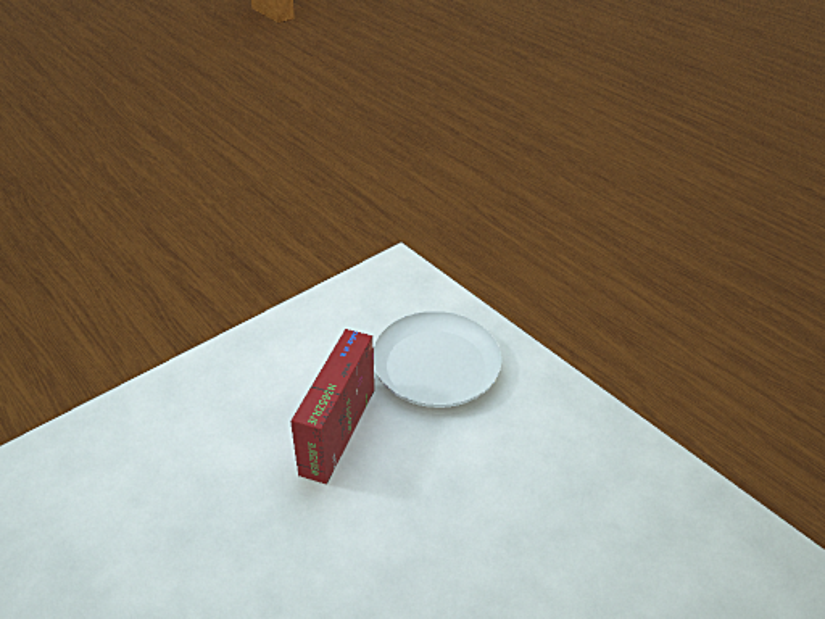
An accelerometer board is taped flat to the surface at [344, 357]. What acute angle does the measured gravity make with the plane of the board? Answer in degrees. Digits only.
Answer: 90
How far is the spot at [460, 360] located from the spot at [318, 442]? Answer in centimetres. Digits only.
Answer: 24.8
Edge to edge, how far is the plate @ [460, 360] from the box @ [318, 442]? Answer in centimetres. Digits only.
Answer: 0.6
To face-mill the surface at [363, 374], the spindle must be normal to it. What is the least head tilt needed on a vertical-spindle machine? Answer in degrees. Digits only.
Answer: 90
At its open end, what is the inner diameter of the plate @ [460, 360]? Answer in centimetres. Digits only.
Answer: 15.5
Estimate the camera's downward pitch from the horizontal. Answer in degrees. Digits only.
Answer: 42
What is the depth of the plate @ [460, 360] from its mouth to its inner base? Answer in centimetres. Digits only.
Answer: 1.9
